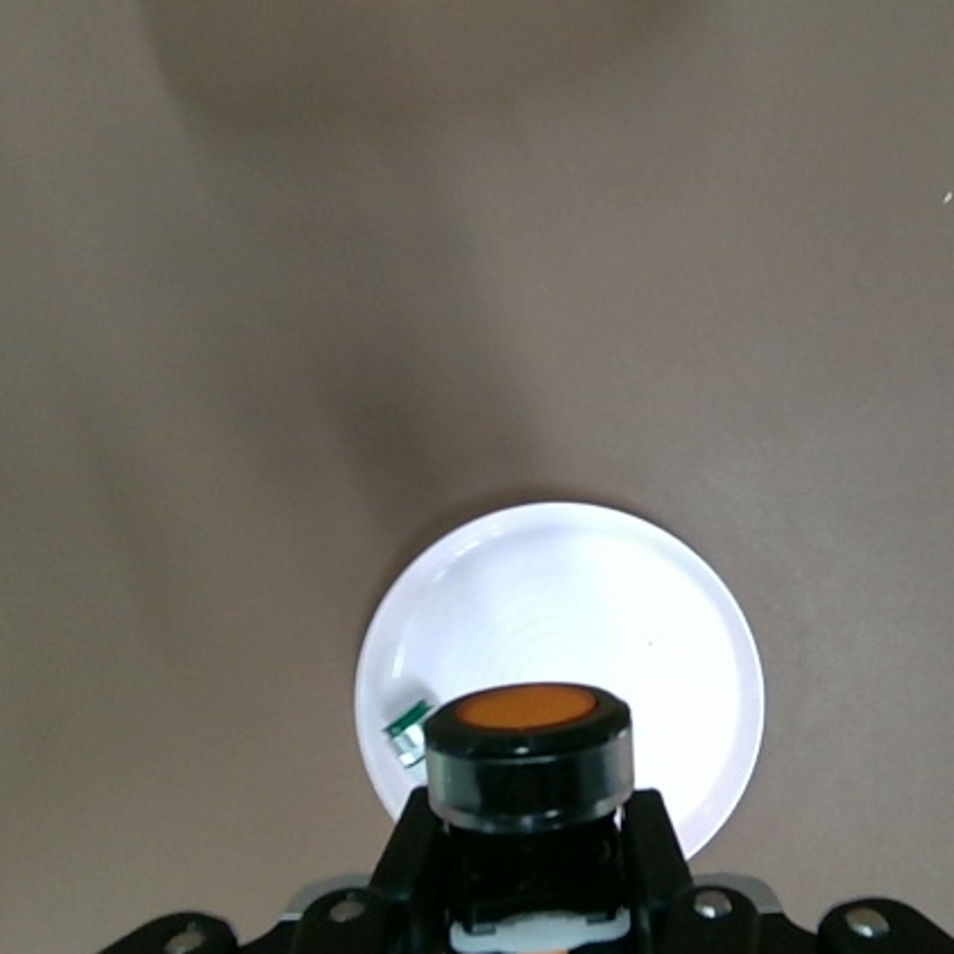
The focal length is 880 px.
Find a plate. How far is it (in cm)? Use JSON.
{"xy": [649, 624], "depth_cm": 40.6}
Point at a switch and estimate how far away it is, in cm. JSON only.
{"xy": [529, 755], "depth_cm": 13.2}
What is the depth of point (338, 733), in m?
0.412
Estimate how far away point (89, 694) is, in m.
0.412
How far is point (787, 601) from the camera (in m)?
0.409
